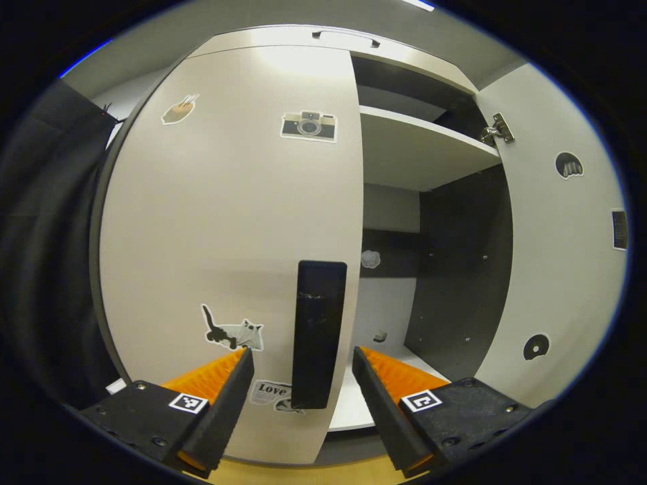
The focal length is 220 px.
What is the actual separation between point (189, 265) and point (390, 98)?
194mm

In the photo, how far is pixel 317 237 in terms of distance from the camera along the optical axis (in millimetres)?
96

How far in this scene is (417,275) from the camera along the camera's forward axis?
0.200 metres

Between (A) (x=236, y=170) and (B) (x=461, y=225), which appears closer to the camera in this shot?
(A) (x=236, y=170)

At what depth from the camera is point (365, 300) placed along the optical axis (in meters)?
0.193

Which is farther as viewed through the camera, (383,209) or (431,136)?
(383,209)

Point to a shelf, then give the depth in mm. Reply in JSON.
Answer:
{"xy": [418, 145], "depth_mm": 99}

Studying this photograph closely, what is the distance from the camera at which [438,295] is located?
0.533ft

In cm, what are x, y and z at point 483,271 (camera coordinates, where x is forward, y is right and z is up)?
(11.5, 10.8, -2.1)

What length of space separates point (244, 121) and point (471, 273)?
7.02 inches

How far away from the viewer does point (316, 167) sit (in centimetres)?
9.5

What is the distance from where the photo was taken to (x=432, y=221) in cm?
17.8

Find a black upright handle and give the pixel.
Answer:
(318, 333)

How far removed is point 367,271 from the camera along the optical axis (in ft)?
0.632

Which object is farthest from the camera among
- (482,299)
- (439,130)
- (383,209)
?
(383,209)

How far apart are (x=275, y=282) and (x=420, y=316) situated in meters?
0.158

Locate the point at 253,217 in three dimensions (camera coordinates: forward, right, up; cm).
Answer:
(9.2, -3.1, 1.3)

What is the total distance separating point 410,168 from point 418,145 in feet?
0.126

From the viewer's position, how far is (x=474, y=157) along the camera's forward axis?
3.81 inches
